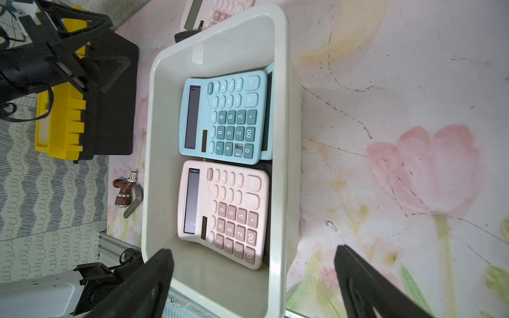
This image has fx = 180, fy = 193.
- Hey, how would you shift the blue calculator at column 221, row 124 so it ends up where the white storage box at column 248, row 41 is? Use the camera's left/right, up/down and forward/back.
- 0.041 metres right, 0.081 metres up and 0.057 metres back.
- Down or up: in the picture, where is the white storage box at column 248, row 41 compared with the pink calculator at column 223, row 192?
- Up.
- If the goal is to move the gripper away from the pink calculator at column 223, row 192, is the correct sideways direction left or right?
- Right.
